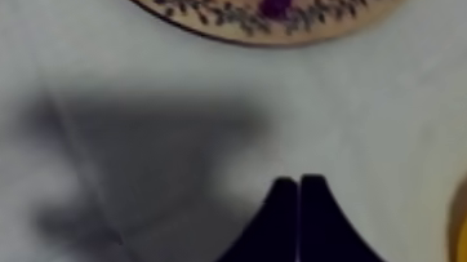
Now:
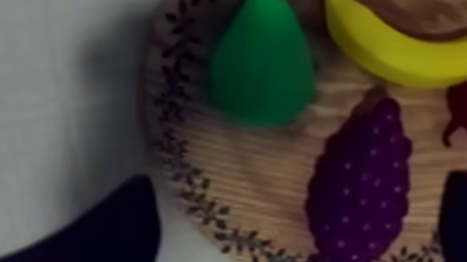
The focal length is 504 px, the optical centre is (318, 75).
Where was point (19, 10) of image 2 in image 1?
out of view
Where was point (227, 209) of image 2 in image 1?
out of view
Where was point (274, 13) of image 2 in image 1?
out of view
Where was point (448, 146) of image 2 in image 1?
out of view
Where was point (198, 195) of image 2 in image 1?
out of view
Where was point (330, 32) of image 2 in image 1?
out of view
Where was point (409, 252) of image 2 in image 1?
out of view
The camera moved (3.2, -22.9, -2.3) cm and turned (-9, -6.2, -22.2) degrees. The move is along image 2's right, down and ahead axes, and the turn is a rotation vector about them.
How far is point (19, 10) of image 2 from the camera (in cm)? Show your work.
In image 1: out of view, so can't triangulate
Depth ≈ 27.6 cm
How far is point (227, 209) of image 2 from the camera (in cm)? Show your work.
In image 1: out of view, so can't triangulate
Depth ≈ 32.1 cm
